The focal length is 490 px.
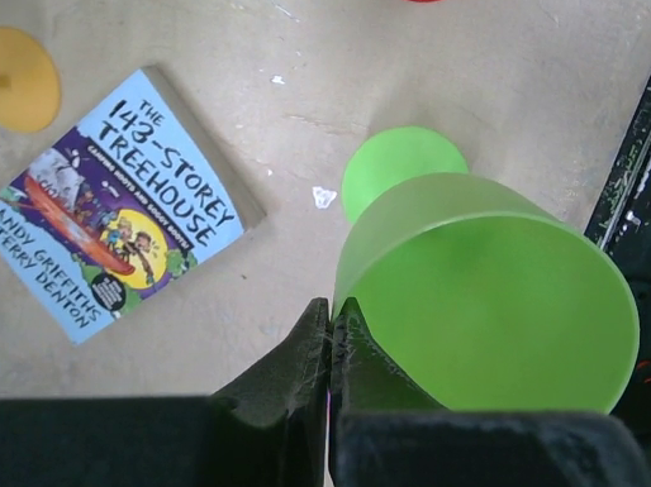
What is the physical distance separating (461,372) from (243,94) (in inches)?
9.58

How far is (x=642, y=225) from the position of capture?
0.308 metres

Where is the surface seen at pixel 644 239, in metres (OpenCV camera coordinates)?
(0.211, -0.002, 0.310)

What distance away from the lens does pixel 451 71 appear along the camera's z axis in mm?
303

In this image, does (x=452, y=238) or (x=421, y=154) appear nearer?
(x=452, y=238)

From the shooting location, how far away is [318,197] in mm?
354

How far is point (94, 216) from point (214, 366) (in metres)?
0.156

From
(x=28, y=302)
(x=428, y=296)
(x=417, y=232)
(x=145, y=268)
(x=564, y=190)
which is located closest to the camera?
(x=417, y=232)

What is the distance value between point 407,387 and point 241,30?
299mm

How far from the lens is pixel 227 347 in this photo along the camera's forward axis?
16.56 inches

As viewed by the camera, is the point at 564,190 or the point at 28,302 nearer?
the point at 564,190

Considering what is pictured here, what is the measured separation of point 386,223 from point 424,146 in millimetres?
139

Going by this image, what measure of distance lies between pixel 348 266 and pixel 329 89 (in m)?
0.213

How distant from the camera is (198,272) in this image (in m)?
0.399

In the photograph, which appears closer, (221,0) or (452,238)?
(452,238)

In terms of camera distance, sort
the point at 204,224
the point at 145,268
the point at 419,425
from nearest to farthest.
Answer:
1. the point at 419,425
2. the point at 204,224
3. the point at 145,268

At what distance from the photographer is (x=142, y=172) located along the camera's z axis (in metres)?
0.355

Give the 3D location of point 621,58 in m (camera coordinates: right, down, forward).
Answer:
(0.178, -0.112, 0.279)

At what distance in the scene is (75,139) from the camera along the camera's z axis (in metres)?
0.357

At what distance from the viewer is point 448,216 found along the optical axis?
0.403ft

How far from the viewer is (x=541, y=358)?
0.529 ft

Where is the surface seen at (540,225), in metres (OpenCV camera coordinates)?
(0.071, -0.006, 0.159)

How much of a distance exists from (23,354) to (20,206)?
16.2cm
